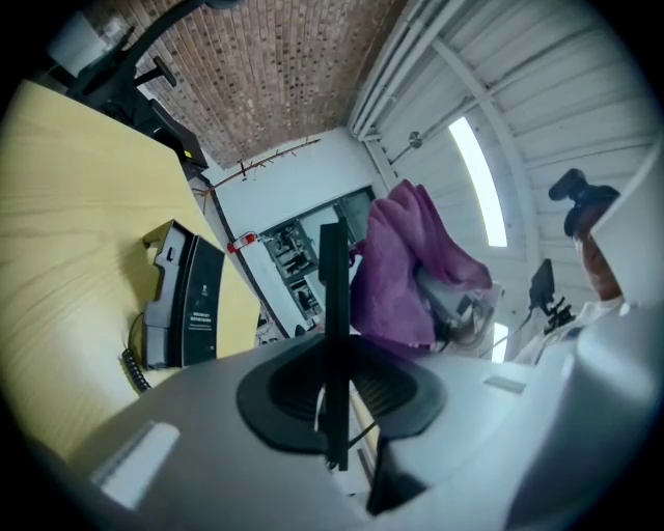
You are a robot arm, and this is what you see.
(1) Quick check: how far is the surface at [301, 309] from the surface at [422, 201]?
Solution: about 2.62 meters
(2) Quick check: how far is the surface at [268, 234] from the surface at [298, 249]?
Solution: about 0.52 meters
(3) Quick check: how far is the surface at [295, 314] from the surface at [407, 127]?
Solution: about 3.16 meters
(4) Depth to the surface at [280, 333], please.
Solution: about 2.15 meters
(5) What's the camera depth reading for the surface at [295, 314]?
Solution: about 2.39 meters
(6) The surface at [422, 201] and the surface at [301, 309]: which of them is farther from the lens?
Solution: the surface at [301, 309]
(7) I'd like the distance from the camera to the surface at [268, 234].
Solution: about 2.31 meters
